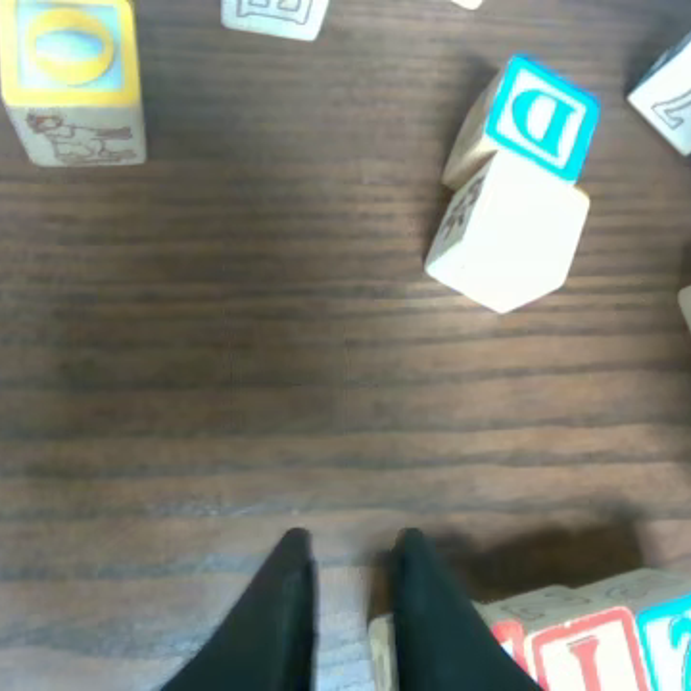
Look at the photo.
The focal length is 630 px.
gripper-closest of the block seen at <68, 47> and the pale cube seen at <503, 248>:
the pale cube
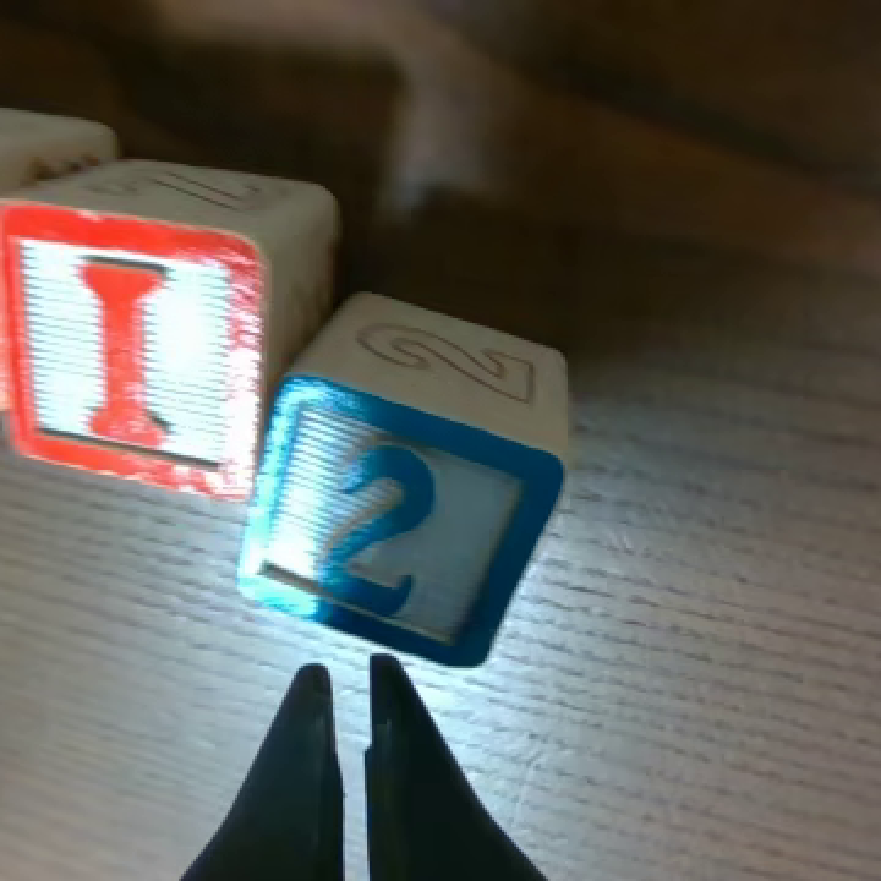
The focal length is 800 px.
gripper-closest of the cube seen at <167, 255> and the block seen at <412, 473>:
the block
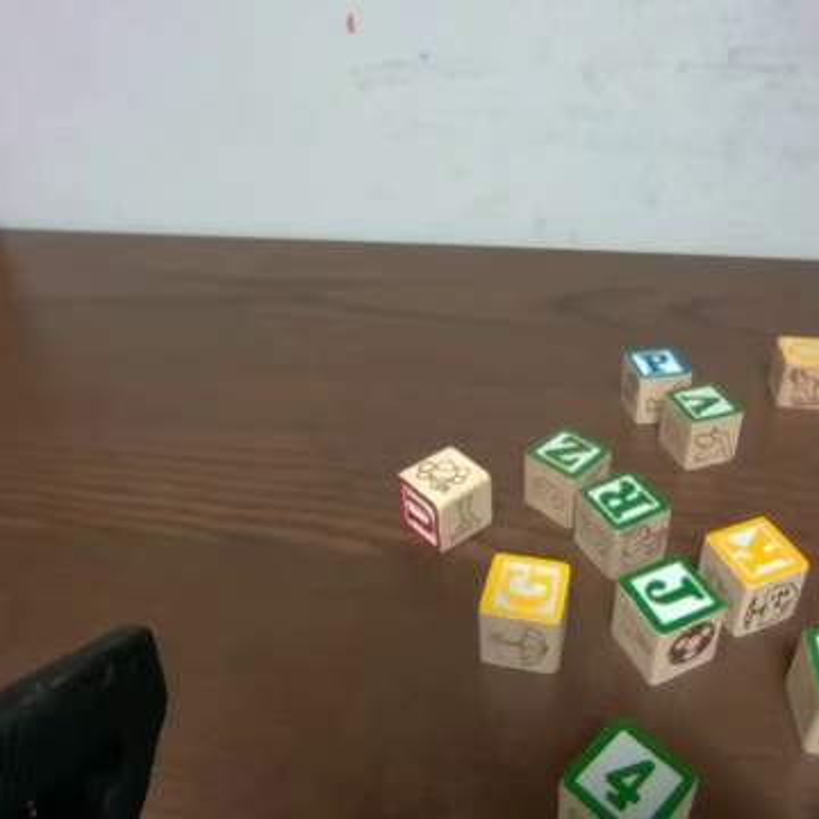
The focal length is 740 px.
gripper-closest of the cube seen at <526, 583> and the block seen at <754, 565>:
the cube
